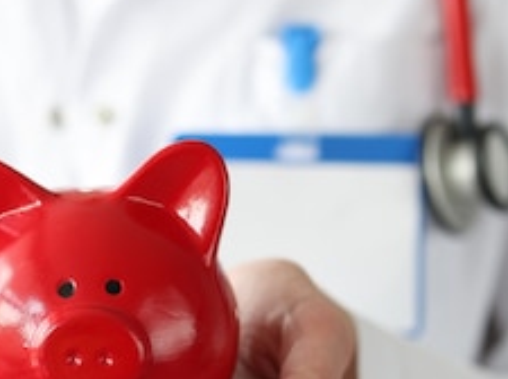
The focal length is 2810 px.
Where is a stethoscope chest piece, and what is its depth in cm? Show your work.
Position in the image: (468, 170)
Edges: (457, 120), (475, 217)
Span in the image = sqrt((475 - 457)^2 + (217 - 120)^2) = 99 px
Actual span: about 4.0 cm
Depth = focal length * actual span / span in the image = 2810 * 4.0 / 99 = 113.5 cm
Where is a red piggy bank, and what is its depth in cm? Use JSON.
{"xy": [89, 301], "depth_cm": 91.9}
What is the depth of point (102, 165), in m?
1.161
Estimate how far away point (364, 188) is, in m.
1.149
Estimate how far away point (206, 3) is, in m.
1.183
